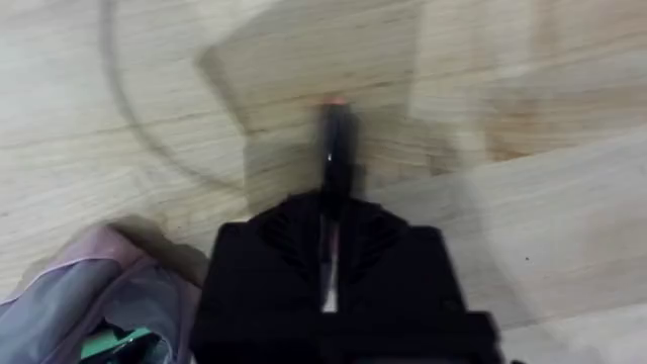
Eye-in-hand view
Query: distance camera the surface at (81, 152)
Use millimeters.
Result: I'd estimate 185 millimeters.
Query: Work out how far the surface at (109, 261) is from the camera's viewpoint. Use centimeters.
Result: The camera is 18 centimeters from the surface at (109, 261).
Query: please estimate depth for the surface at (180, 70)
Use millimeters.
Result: About 170 millimeters from the camera.
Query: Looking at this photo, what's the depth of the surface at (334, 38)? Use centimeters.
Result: It's 17 centimeters away.
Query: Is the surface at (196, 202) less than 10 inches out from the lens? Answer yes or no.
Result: Yes.
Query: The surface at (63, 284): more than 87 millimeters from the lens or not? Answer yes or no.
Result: Yes.
